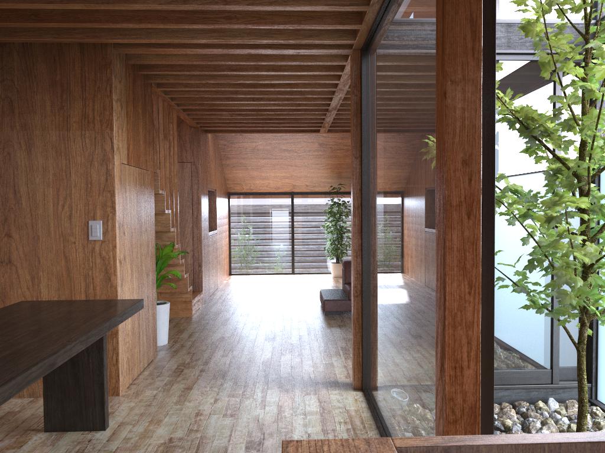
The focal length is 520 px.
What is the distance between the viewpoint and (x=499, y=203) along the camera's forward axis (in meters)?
2.88

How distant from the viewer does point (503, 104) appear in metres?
2.86

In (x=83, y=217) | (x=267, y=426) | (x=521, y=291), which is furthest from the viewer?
(x=83, y=217)

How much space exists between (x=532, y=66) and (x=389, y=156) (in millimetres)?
1603

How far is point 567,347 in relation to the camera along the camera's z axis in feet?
12.1

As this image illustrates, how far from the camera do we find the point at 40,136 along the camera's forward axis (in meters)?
3.40

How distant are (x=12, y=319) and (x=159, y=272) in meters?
2.32

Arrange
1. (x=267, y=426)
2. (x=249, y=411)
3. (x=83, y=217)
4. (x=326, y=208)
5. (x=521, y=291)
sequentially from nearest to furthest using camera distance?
1. (x=521, y=291)
2. (x=267, y=426)
3. (x=249, y=411)
4. (x=83, y=217)
5. (x=326, y=208)

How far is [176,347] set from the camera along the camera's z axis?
472cm

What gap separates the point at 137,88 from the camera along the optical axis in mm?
3963

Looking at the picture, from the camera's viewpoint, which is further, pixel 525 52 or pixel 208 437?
pixel 525 52

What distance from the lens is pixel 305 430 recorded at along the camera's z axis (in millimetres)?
2918

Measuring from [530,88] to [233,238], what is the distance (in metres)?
7.02

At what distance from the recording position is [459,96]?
142 centimetres

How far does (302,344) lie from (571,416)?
2241 millimetres

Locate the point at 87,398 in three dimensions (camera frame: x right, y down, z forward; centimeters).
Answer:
(-125, 95, 293)

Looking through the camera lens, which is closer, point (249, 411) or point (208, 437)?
point (208, 437)

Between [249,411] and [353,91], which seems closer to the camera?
[249,411]

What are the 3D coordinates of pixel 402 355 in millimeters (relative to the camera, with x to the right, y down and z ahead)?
(418, 579, 2394)

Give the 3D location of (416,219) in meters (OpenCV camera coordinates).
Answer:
(0.42, -0.04, 2.11)

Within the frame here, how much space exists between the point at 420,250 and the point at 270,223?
790 centimetres

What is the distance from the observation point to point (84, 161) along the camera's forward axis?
3.42 m

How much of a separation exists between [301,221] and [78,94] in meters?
6.65
